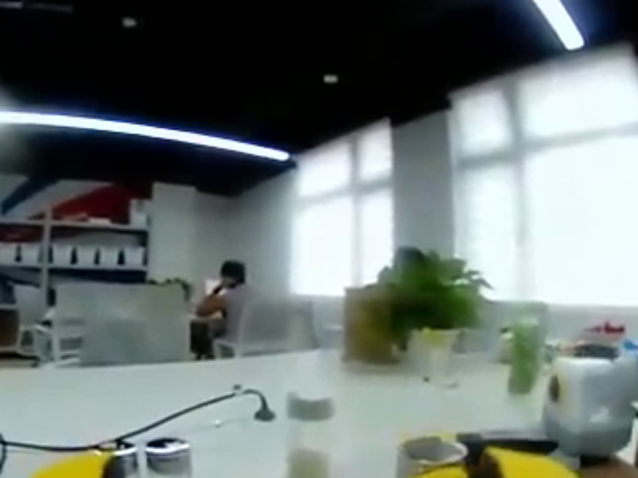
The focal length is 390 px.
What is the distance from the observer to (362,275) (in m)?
3.710

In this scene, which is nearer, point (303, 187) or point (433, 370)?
point (433, 370)

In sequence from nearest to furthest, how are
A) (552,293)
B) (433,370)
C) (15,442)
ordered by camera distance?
(15,442)
(433,370)
(552,293)

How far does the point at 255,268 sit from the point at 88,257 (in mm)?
2295

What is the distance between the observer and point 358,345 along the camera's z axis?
1275 mm

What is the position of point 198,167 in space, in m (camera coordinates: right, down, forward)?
(-1.782, -1.107, 5.500)

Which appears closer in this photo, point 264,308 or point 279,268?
point 264,308

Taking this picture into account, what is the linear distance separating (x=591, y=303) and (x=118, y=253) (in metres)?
5.084

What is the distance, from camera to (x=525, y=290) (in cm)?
237.0

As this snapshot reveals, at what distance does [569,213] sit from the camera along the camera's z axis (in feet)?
7.137

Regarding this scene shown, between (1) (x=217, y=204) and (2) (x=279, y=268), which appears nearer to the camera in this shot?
(2) (x=279, y=268)

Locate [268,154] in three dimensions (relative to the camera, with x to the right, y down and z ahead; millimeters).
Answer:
(-562, -965, 4258)

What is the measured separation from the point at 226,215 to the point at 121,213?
5.175 ft

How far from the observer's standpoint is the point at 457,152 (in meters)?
2.944

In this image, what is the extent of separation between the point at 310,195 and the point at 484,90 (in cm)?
236.1

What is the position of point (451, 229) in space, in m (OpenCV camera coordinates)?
(1.049, -0.091, 2.906)

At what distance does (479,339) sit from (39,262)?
15.969 ft

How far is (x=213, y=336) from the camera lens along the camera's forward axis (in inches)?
118.62

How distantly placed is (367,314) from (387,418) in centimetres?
61.4

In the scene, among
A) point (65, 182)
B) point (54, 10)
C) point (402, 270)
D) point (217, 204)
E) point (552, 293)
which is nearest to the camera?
point (54, 10)

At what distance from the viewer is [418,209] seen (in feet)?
10.456

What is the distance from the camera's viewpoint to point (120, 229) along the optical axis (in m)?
4.617

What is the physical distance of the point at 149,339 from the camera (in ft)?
4.921
